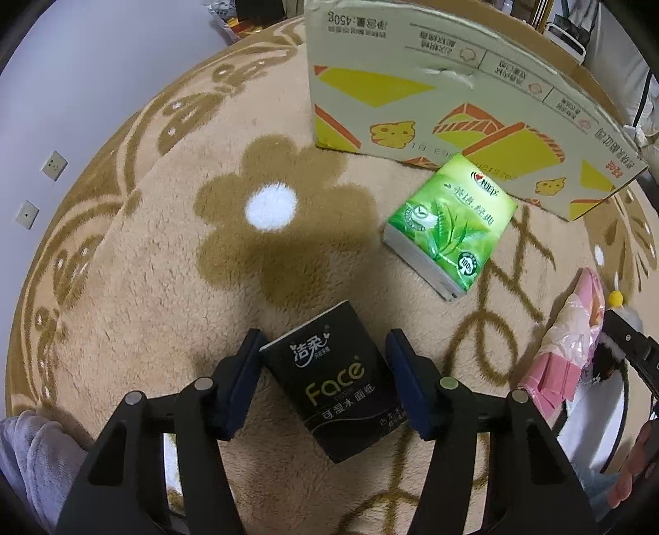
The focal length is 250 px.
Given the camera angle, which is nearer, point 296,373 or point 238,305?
point 296,373

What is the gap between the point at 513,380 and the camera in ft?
0.381

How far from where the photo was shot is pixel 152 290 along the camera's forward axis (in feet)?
0.424

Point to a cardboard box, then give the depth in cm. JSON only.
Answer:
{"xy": [433, 82], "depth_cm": 9.1}

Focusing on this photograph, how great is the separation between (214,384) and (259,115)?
0.195m

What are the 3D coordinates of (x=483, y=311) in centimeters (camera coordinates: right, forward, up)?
(9.5, 13.1, -2.6)

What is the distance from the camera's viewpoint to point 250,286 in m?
0.132

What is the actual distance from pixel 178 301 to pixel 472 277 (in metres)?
0.157

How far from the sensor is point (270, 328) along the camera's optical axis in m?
0.125

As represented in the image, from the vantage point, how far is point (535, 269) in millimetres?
138

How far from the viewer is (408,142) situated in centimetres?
13.9

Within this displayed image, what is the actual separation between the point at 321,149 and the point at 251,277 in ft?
0.330

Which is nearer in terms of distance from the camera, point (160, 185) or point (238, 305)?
point (238, 305)

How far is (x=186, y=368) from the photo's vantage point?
4.63 inches

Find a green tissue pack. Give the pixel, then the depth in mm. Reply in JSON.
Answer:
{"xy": [448, 229], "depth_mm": 114}

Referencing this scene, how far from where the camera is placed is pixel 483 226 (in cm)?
11.4

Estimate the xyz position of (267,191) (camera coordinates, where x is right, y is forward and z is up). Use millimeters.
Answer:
(-37, 153, 49)

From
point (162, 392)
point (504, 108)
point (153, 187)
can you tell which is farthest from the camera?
point (153, 187)

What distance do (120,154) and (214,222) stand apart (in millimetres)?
189
